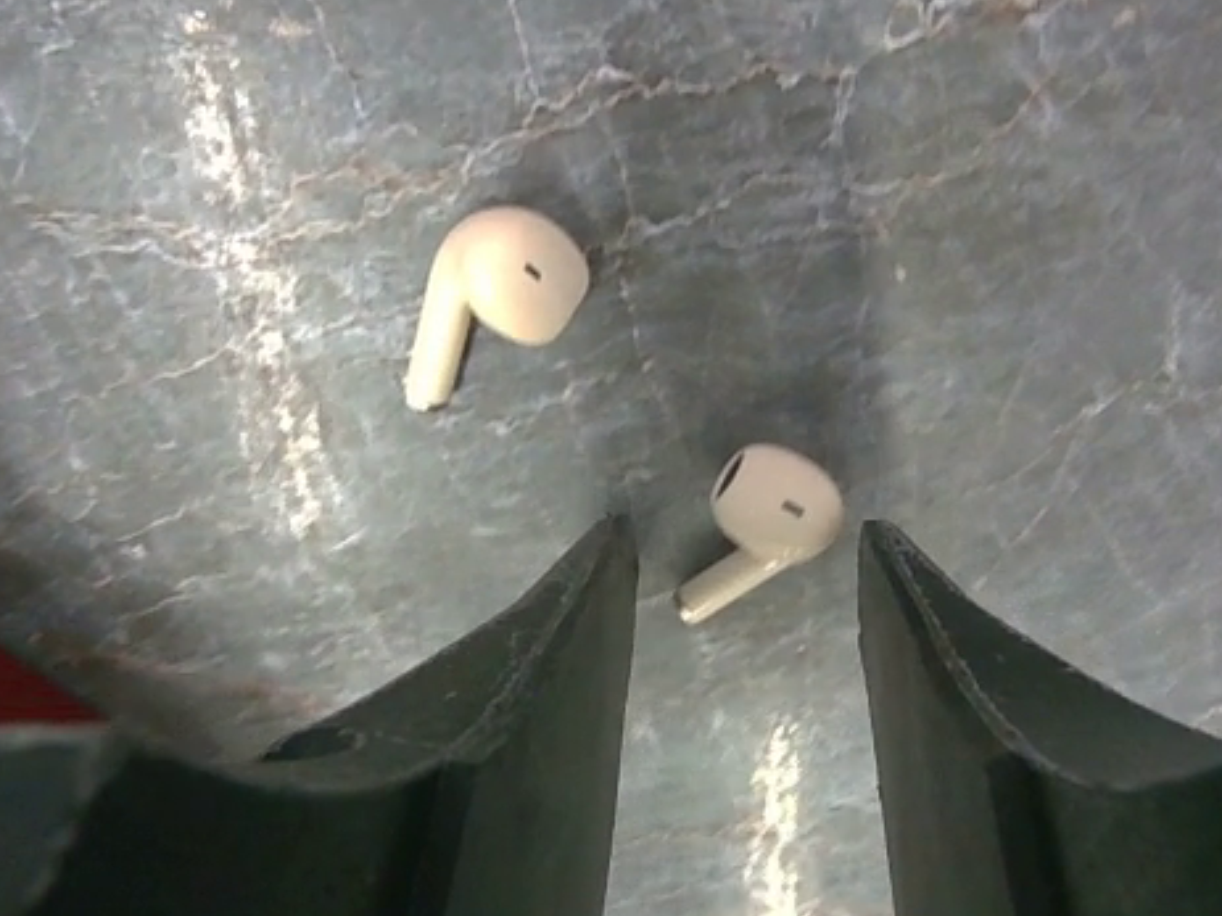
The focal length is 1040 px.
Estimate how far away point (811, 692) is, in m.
0.169
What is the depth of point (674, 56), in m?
0.128
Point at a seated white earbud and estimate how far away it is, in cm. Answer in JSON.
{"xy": [774, 494], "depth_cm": 14.6}
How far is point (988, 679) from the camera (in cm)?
8.9
